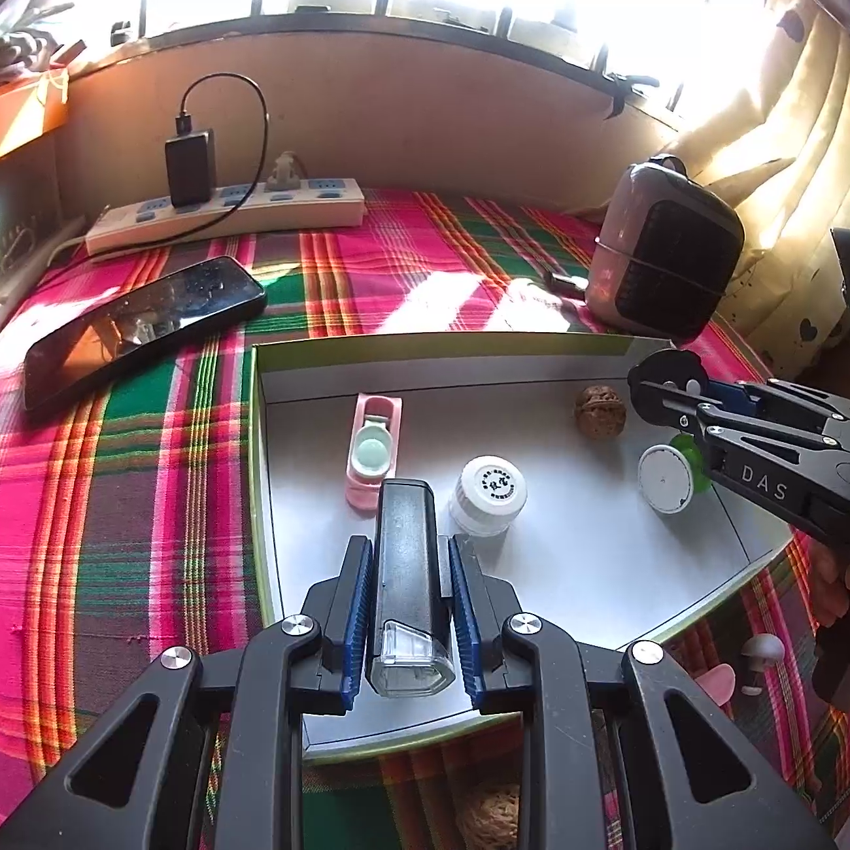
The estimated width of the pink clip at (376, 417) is 17 mm.
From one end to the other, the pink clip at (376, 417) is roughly 46 mm.
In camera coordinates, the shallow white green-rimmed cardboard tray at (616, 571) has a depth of 153 mm.
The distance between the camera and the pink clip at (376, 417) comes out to 155 mm.
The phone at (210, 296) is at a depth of 207 mm.
